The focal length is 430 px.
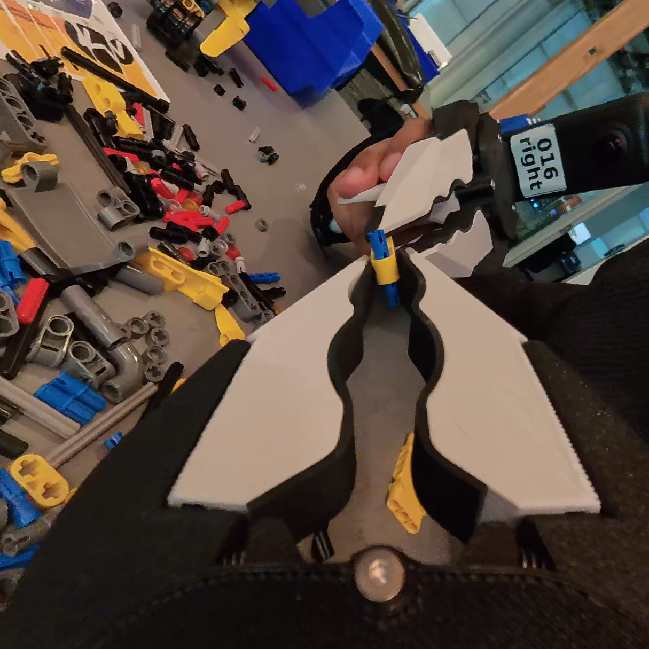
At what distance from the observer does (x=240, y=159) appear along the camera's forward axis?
297 millimetres

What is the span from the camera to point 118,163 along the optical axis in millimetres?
203

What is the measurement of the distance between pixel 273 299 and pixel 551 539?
0.656 ft

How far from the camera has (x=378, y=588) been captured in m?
0.05

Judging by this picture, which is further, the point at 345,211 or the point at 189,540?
the point at 345,211

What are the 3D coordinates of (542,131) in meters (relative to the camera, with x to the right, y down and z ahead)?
(0.128, -0.113, 0.229)

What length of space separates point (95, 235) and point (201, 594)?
0.16 m

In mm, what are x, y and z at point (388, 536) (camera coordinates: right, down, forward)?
(33, 102, 212)

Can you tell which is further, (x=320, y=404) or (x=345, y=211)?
(x=345, y=211)

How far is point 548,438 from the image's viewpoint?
2.75 inches

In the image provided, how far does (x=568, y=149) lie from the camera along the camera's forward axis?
0.726 feet

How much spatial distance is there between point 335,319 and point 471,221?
12.8 cm

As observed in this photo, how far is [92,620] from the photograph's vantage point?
5.8cm

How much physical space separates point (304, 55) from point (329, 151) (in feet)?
0.30

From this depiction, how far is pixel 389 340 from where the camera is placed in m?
0.32

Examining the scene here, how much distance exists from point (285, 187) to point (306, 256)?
0.222 feet

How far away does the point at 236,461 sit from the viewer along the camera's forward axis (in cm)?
7.4

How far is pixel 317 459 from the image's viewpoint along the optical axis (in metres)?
0.07

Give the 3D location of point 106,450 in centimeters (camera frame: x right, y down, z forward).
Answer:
(-6.4, 3.7, 14.3)

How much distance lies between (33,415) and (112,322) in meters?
0.04
